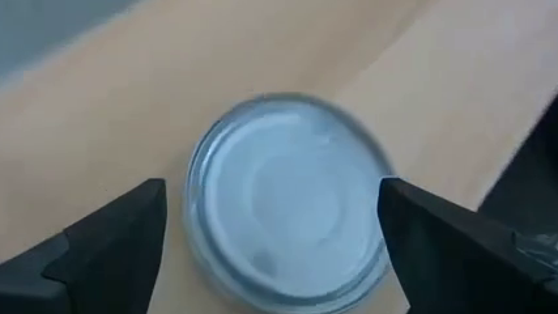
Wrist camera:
<question>In the tool frame, what's the up-or-down component of the offset to the silver-topped can from the tool axis? [inches] Format: JSON Use signs: + is down.</question>
<answer>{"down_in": 1.5}</answer>
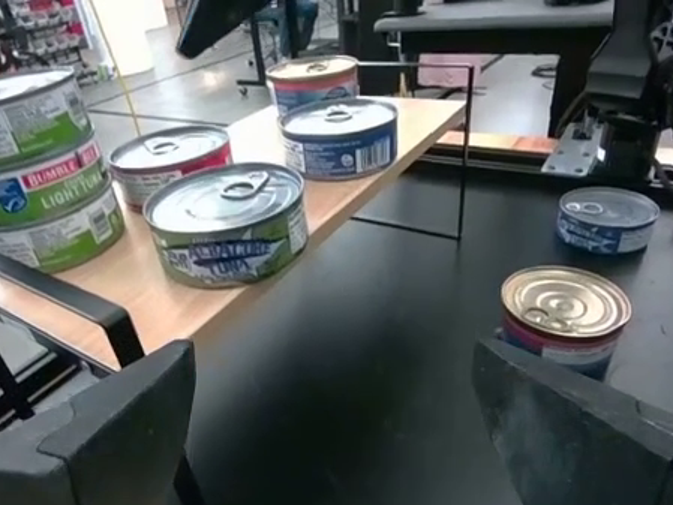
<question>In the tool frame, what's the up-or-down component of the offset to the red-labelled tin at (170, 159) from the tool axis? [inches] Format: JSON Positive means down.</question>
<answer>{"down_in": -0.7}</answer>
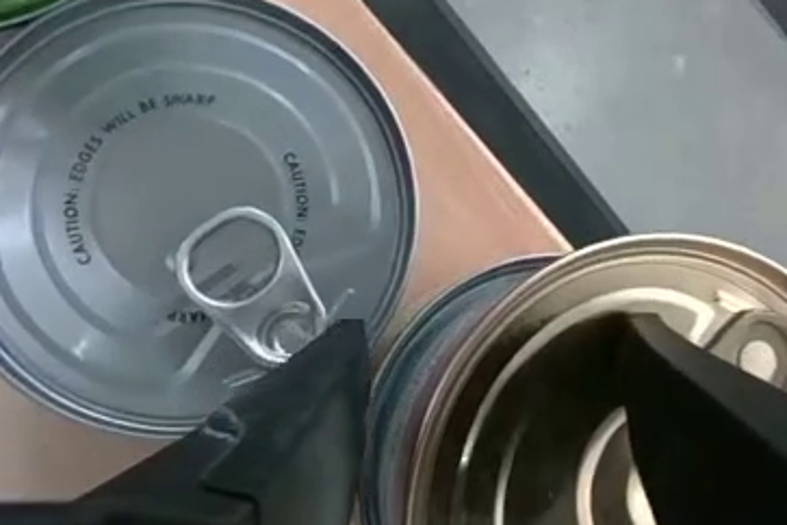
<question>In the tool frame, what's the up-or-down component of the offset to the gold-rimmed tin at (614, 419) from the tool axis? [inches] Format: JSON Positive means down.</question>
<answer>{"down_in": 0.2}</answer>
